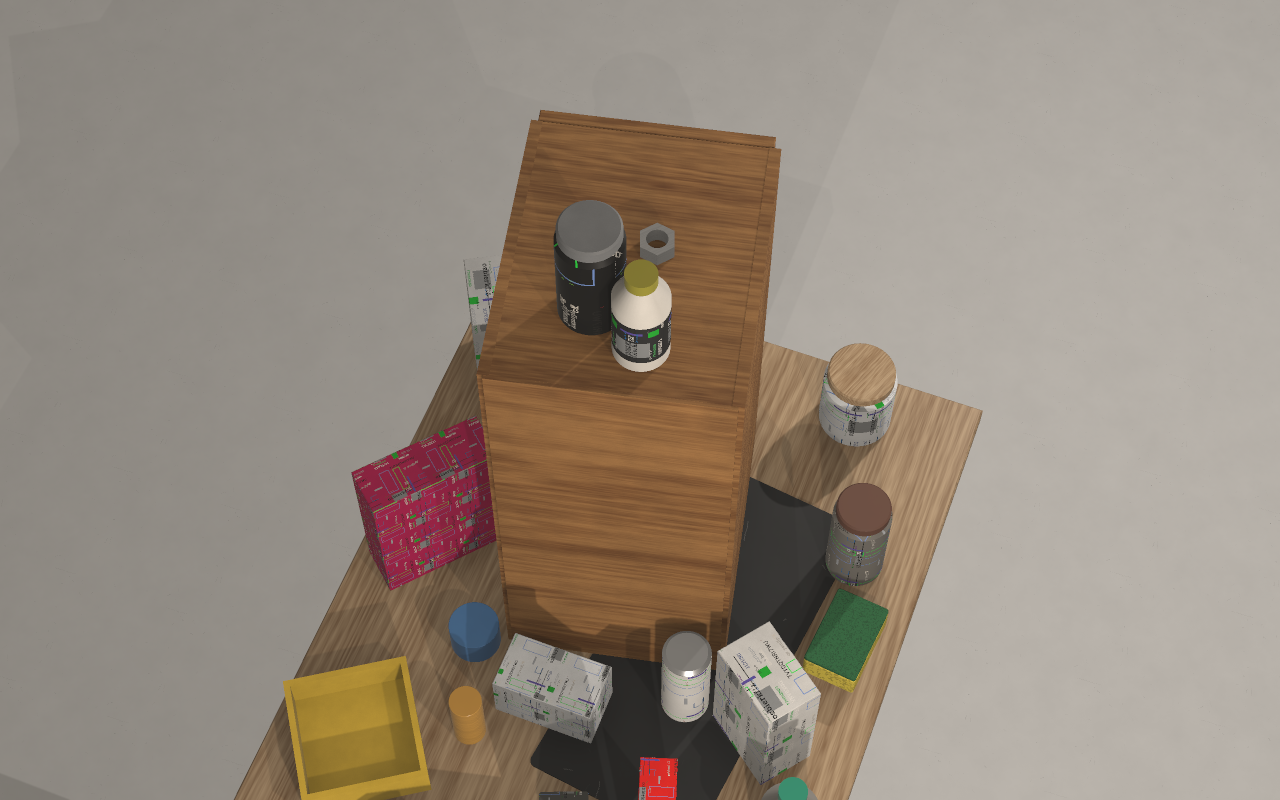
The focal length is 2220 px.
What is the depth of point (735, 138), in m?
2.15
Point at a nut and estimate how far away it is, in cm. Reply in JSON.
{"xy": [660, 235], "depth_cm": 208.2}
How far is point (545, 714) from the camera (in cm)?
242.2
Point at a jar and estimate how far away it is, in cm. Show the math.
Pixel: (588, 264)
Endpoints: (555, 269), (626, 265)
Size in pixels = √((626 - 555)² + (269 - 265)²) = 71 px
Real size ≈ 6.2 cm
Distance = focal length × real size / size in pixels = 2220 × 6.2 / 71 = 193.9 cm
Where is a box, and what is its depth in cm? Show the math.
Pixel: (552, 687)
Endpoints: (499, 668), (605, 706)
Size in pixels = √((605 - 499)² + (706 - 668)²) = 113 px
Real size ≈ 12.3 cm
Distance = focal length × real size / size in pixels = 2220 × 12.3 / 113 = 241.6 cm
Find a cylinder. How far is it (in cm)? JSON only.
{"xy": [467, 715], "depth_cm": 237.9}
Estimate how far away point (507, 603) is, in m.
2.43
